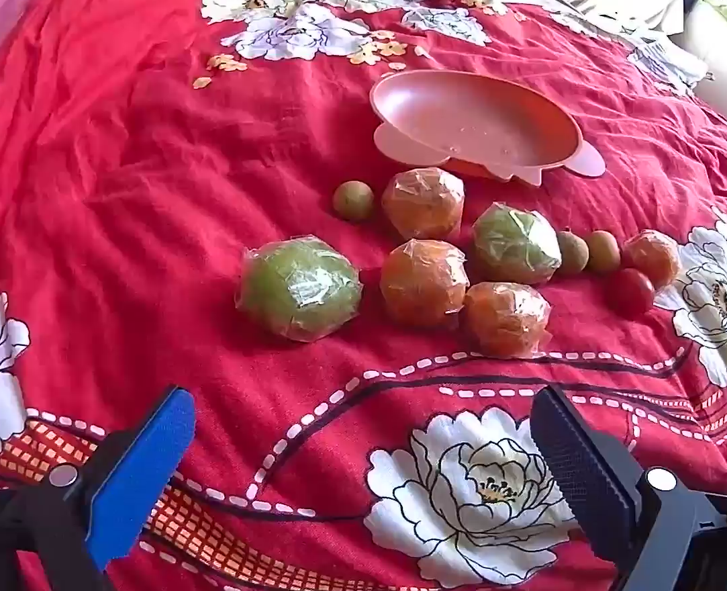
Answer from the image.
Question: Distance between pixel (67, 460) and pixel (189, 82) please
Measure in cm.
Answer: 29.3 cm

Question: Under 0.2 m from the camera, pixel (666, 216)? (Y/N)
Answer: N

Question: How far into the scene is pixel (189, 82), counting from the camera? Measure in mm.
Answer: 289 mm

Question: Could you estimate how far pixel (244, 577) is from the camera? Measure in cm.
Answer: 12.8 cm

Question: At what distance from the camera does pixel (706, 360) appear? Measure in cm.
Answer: 18.6 cm

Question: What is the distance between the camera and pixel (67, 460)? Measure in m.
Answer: 0.134 m

